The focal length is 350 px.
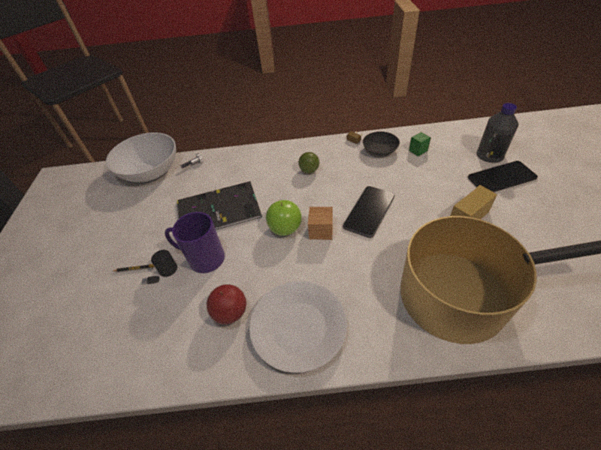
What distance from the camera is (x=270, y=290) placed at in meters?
0.682

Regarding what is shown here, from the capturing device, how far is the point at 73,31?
81.23 inches

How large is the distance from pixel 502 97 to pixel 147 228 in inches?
95.63

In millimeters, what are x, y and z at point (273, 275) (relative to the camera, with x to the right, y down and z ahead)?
(-57, 106, 732)

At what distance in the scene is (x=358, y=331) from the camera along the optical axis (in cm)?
63.8

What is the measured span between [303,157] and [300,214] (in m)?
0.198

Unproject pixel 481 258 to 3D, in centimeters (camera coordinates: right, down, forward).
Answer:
(35.7, 6.6, 69.1)

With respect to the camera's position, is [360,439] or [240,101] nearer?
[360,439]

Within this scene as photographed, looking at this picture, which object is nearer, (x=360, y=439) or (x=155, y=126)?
(x=360, y=439)

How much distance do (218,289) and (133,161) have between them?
1.918 feet

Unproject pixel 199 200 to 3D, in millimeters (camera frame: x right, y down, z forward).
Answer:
(-256, -62, 889)

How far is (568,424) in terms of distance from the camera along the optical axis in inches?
42.85

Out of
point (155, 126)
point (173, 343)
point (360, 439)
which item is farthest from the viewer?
point (155, 126)

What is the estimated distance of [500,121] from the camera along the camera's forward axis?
840 mm

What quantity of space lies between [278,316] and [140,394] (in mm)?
264

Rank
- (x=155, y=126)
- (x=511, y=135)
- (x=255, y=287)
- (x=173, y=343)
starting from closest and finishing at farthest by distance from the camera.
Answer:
(x=173, y=343), (x=255, y=287), (x=511, y=135), (x=155, y=126)

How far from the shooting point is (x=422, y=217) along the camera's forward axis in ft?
2.643

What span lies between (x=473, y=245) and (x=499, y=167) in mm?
319

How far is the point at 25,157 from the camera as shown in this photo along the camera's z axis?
2306 mm

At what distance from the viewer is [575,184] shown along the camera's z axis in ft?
2.747

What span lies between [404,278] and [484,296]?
16.3cm

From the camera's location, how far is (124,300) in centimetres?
72.0

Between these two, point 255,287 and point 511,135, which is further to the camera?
point 511,135
